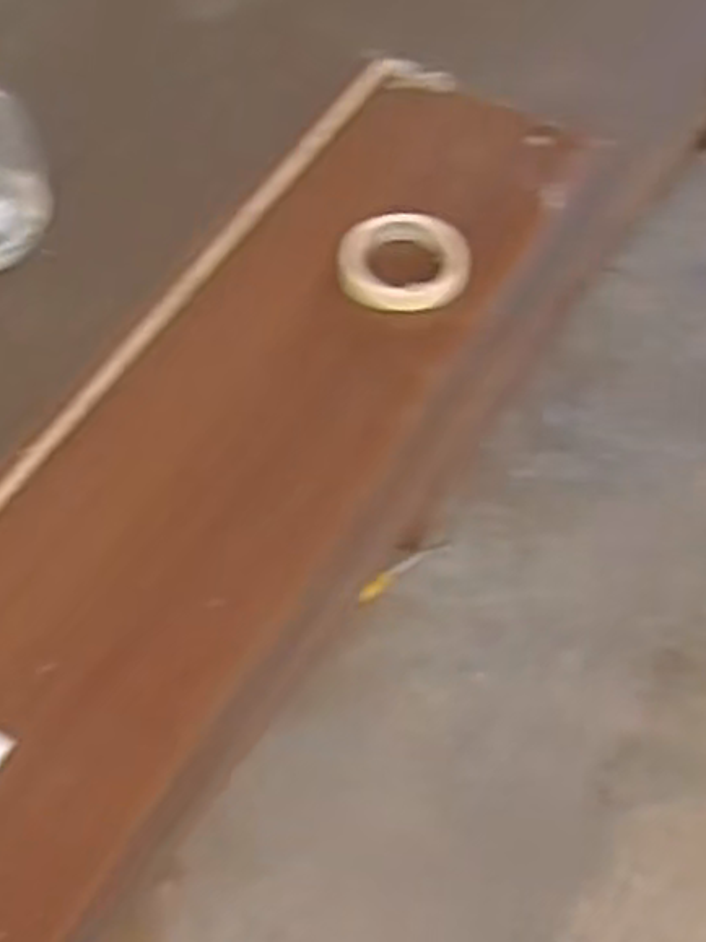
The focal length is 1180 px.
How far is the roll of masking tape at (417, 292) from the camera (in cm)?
97.0
